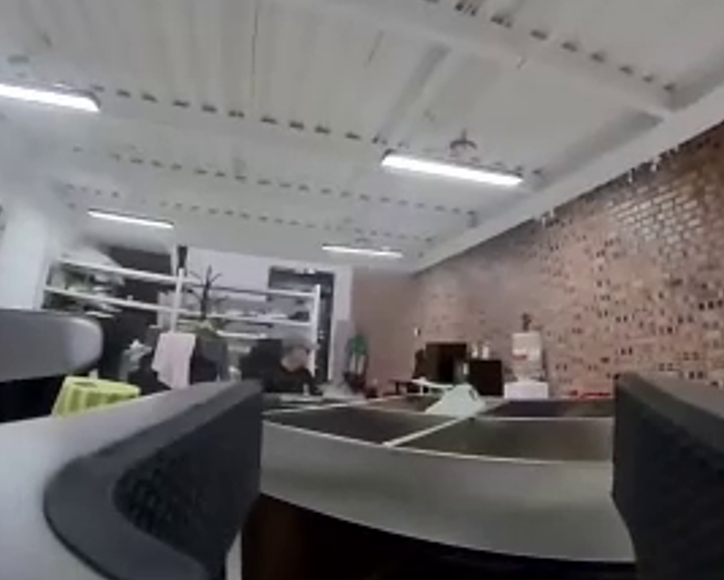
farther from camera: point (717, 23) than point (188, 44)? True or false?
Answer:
False.
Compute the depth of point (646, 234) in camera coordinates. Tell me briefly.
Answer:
2.54 metres from the camera.
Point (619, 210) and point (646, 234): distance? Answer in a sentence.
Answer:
I get 0.35 metres.
